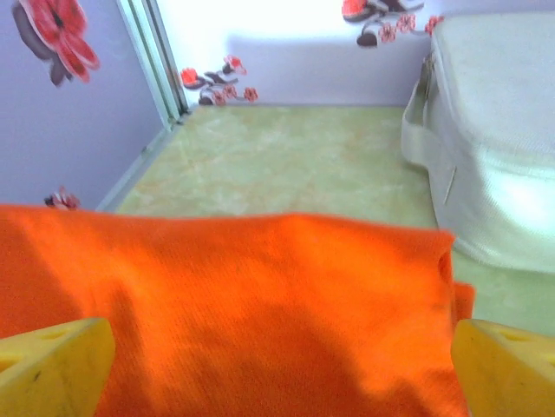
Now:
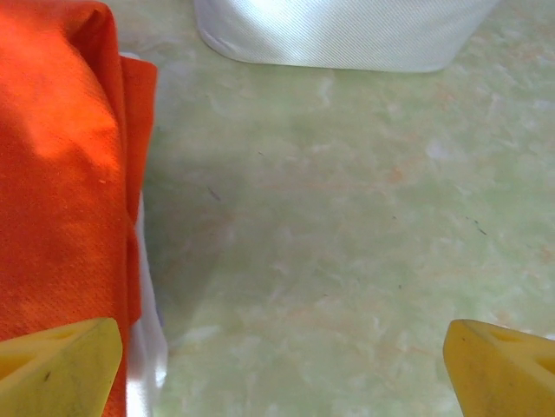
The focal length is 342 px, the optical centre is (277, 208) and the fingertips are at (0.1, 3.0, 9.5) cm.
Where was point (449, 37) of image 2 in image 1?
out of view
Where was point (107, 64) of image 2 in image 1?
[445, 291]
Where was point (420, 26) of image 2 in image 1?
out of view
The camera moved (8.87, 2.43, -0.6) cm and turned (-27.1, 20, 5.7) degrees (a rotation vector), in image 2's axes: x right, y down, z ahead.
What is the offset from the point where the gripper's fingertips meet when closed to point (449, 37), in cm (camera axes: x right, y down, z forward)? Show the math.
Match in image 1: out of view, so can't triangulate
Depth: about 24.8 cm
Right of the camera: about 12.7 cm
Down from the camera: about -12.5 cm
Offset = (right, down, depth) - fingertips = (12.7, -12.5, 24.8) - (0.1, 3.0, 9.5) = (12.6, -15.5, 15.3) cm
If I closed now, would that point be between the fingertips? no
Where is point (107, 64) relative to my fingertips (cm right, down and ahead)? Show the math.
Match in image 1: (445, 291)
Lens distortion: small
Corrected for the turn = (445, 291) rotated by (27.1, -20, -5.7) degrees = (312, 115)
Shift in x = 312 - 107 = 205 px
Pixels from centre = 312 - 277 = 35 px
Depth = (focal length * move right - pixels from centre * move ahead) / shift = (342 * 8.87 - 35 * (-0.6)) / 205 = (3033.54 - (-21)) / 205 = 3054.54 / 205 = 14.9 cm
Right of the camera = (x - centre x) * depth / focal length = (107 - 277) * 14.9 / 342 = -7.4 cm
Down from the camera = (y - centre y) * depth / focal length = (64 - 208) * 14.9 / 342 = -6.3 cm
Offset = (right, down, depth) - fingertips = (-7.4, -6.3, 14.9) - (0.1, 3.0, 9.5) = (-7.5, -9.3, 5.4) cm
If I closed now, would that point be between the fingertips? no
